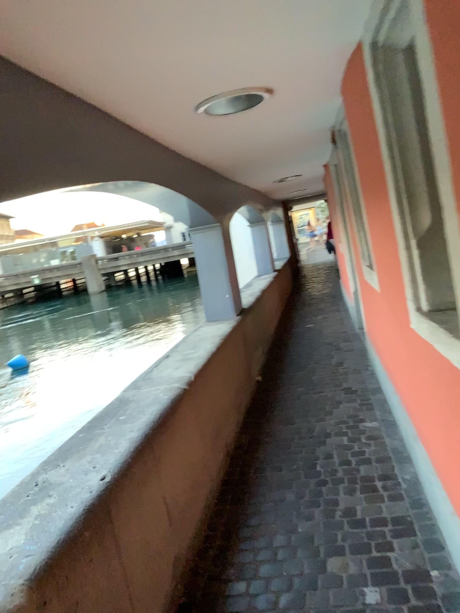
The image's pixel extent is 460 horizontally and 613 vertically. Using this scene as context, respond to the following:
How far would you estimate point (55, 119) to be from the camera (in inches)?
68.6

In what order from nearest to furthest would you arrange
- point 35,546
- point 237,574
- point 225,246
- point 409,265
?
point 35,546 → point 409,265 → point 237,574 → point 225,246

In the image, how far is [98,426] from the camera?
227 cm

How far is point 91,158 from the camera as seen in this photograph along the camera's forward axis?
2.01m

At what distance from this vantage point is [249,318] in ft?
15.7

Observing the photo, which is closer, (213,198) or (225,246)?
(213,198)

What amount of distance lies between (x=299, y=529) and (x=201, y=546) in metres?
0.46

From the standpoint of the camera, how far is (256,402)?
4148 millimetres

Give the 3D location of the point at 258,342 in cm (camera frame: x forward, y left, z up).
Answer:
(494, -29, -41)

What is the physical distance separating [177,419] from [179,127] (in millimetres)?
1537

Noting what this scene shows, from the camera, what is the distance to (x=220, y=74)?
80.7 inches

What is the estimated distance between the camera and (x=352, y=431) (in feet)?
10.8

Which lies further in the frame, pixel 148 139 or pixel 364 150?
pixel 148 139

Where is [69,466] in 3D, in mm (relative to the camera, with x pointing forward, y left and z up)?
(1863, 581, -610)

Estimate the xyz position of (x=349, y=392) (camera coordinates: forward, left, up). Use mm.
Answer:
(3988, -943, -725)

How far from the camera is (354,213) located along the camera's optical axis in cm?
430

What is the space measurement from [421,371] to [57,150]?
1.66 m

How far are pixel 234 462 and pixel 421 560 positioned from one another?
4.41ft

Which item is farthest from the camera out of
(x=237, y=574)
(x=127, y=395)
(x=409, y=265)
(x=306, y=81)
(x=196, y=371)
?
(x=196, y=371)

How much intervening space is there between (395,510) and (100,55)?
2227 mm

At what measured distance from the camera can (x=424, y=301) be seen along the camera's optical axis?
193cm

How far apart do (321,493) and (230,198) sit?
300 cm

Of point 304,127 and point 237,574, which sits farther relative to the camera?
point 304,127
